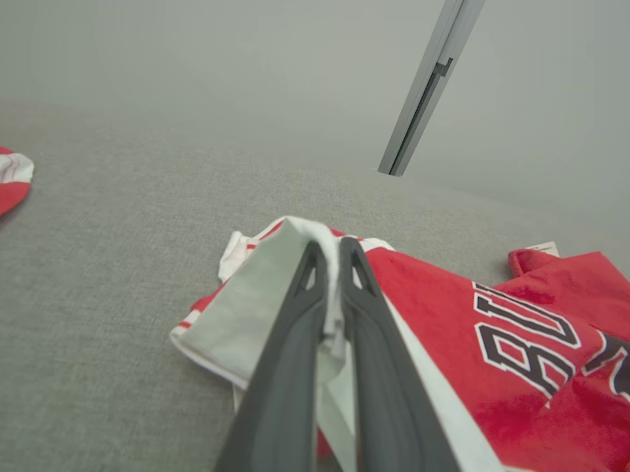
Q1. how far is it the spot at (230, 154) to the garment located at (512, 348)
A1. 0.310 m

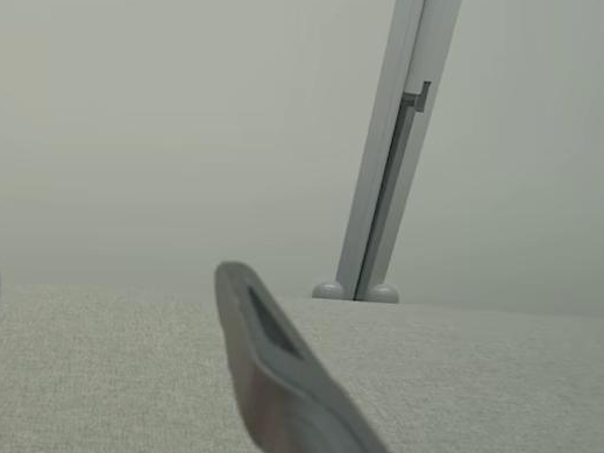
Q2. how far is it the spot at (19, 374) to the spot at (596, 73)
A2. 0.706 m

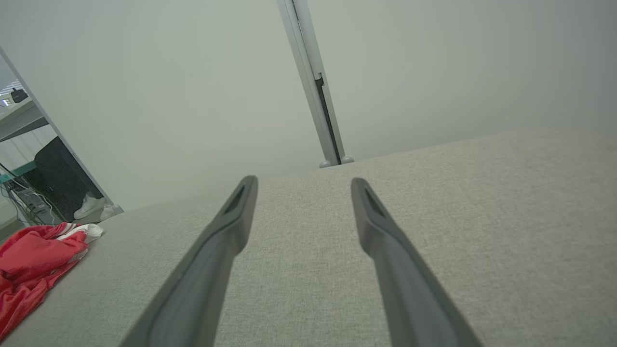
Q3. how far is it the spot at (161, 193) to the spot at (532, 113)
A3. 1.230 m

